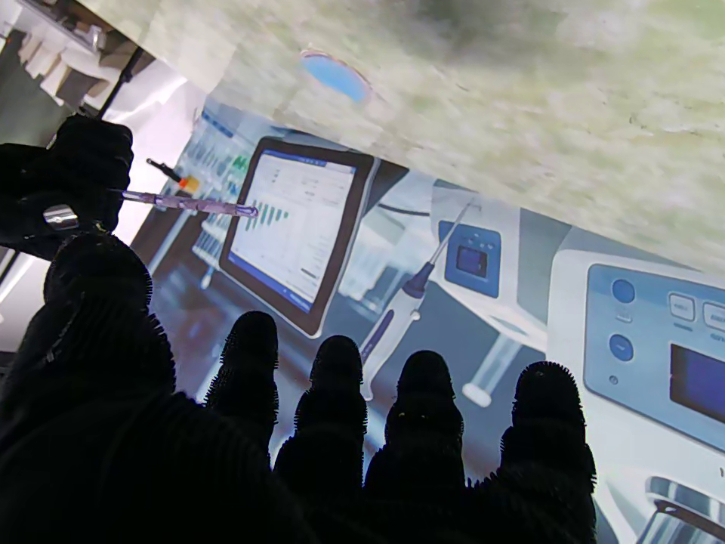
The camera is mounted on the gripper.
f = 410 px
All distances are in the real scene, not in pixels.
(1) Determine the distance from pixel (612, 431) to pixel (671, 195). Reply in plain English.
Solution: That's roughly 29.4 centimetres.
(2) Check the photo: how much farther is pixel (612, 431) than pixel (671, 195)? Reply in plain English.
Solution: Close to 14.9 centimetres.
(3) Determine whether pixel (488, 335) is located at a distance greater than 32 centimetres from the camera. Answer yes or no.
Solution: Yes.
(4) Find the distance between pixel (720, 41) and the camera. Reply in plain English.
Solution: Pixel (720, 41) sits about 20.0 centimetres away.
